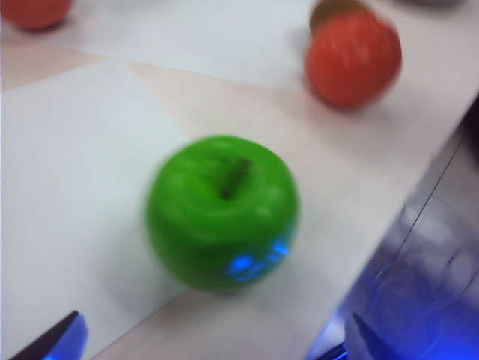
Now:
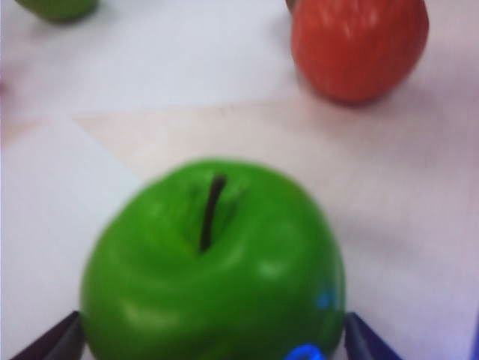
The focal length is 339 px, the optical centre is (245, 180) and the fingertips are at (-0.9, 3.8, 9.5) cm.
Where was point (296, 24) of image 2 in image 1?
[313, 45]
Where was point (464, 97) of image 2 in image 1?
[415, 121]
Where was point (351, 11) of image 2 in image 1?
[351, 47]
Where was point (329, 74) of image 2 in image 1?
[326, 83]
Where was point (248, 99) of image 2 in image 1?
[262, 85]
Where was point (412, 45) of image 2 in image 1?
[386, 78]
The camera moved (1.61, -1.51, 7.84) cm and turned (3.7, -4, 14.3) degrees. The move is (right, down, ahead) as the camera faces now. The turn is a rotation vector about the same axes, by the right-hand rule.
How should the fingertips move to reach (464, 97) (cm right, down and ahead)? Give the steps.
In image 1: (415, 121)
Lens distortion: small
Corrected for the turn = (415, 121) rotated by (-3.7, 4, -14.3) degrees = (425, 97)
Shift in x = 425 - 464 = -39 px
Pixels from centre = 425 - 245 = 180 px
Depth = (focal length * move right - pixels from centre * move ahead) / shift = (339 * 1.61 - 180 * 7.84) / (-39) = (545.79 - 1411.2) / (-39) = -865.41 / (-39) = 22.2 cm
Right of the camera = (x - centre x) * depth / focal length = (464 - 245) * 22.2 / 339 = 14.3 cm
Down from the camera = (y - centre y) * depth / focal length = (97 - 180) * 22.2 / 339 = -5.4 cm
From the fingertips = (right, down, depth) - fingertips = (14.3, -5.4, 22.2) - (-0.9, 3.8, 9.5) = (15.2, -9.2, 12.7) cm
Between the fingers? no
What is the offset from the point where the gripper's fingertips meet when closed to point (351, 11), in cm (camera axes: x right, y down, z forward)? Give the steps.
In image 1: (351, 47)
Lens distortion: small
Corrected for the turn = (351, 47) rotated by (-3.7, 4, -14.3) degrees = (341, 44)
Shift in y = 44 - 11 = 33 px
Pixels from centre = 44 - 180 = -136 px
Depth = (focal length * move down - pixels from centre * move ahead) / shift = (339 * (-1.51) - (-136) * 7.84) / 33 = (-511.89 - (-1066.24)) / 33 = 554.35 / 33 = 16.8 cm
Right of the camera = (x - centre x) * depth / focal length = (351 - 245) * 16.8 / 339 = 5.3 cm
Down from the camera = (y - centre y) * depth / focal length = (11 - 180) * 16.8 / 339 = -8.4 cm
From the fingertips = (right, down, depth) - fingertips = (5.3, -8.4, 16.8) - (-0.9, 3.8, 9.5) = (6.2, -12.2, 7.3) cm
Between the fingers? no
